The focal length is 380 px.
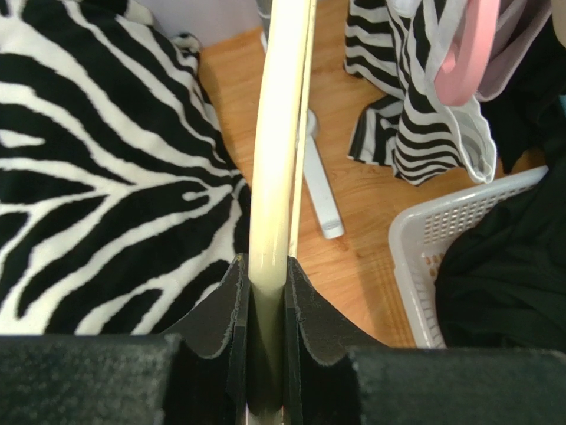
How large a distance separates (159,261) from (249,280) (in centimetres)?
32.2

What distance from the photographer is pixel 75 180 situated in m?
0.407

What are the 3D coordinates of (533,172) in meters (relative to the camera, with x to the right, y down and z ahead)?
(0.269, -0.043, 0.418)

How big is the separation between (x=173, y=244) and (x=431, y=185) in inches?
14.16

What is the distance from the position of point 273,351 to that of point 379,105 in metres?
0.537

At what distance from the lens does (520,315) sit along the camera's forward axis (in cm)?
41.9

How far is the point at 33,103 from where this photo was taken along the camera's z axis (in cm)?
41.2

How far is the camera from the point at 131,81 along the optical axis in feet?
1.560

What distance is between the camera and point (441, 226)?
0.474 meters

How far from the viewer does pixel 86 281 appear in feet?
1.218

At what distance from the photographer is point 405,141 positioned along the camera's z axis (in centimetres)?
31.7

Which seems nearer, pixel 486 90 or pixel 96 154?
pixel 486 90

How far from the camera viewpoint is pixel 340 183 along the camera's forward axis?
1.888ft

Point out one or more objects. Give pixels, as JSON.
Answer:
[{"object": "bare cream hanger", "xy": [279, 133]}]

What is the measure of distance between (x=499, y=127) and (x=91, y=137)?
49.8cm

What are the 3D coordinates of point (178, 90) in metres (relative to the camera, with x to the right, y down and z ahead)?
(-0.144, -0.167, 0.519)

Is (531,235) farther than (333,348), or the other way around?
(531,235)

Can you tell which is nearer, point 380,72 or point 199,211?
point 199,211
